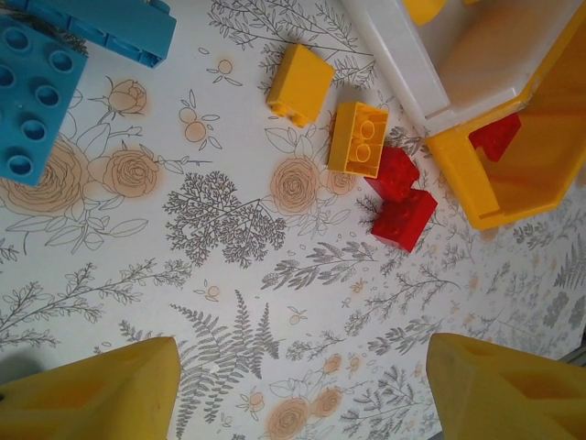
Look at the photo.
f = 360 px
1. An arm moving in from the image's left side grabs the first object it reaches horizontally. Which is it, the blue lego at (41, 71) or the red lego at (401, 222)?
the blue lego
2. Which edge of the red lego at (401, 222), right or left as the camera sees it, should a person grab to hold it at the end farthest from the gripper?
right
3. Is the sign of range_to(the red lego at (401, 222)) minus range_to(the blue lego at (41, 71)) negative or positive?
positive
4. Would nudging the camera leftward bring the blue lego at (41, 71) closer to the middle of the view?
yes
